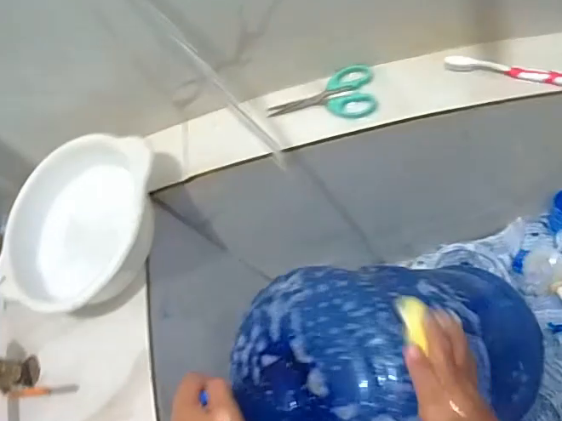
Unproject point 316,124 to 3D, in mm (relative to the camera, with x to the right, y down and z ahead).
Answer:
(37, -96, 580)

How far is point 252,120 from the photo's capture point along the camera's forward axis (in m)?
0.613

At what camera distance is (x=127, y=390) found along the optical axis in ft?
1.738

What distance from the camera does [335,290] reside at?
469 millimetres

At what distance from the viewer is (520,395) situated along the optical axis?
55.9 cm

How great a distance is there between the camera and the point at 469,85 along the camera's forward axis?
54.3 cm

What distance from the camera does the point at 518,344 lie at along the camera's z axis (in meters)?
0.566

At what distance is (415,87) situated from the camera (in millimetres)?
562

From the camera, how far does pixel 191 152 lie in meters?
0.622

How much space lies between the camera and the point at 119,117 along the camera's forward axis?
23.43 inches
